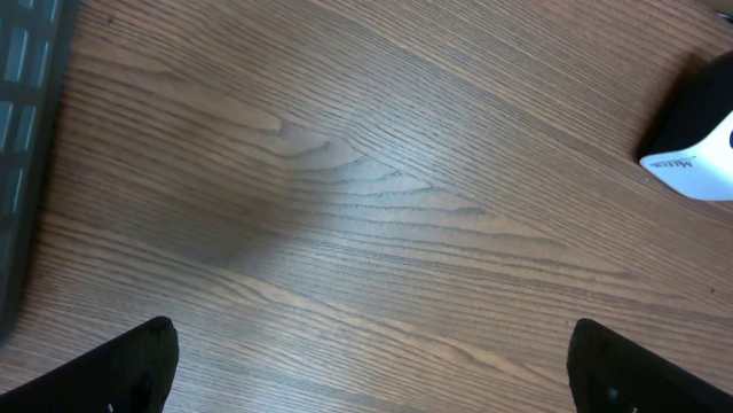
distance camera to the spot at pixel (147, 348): 82 millimeters
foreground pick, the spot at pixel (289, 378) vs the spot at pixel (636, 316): the spot at pixel (289, 378)
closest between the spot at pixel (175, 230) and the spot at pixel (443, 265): the spot at pixel (175, 230)
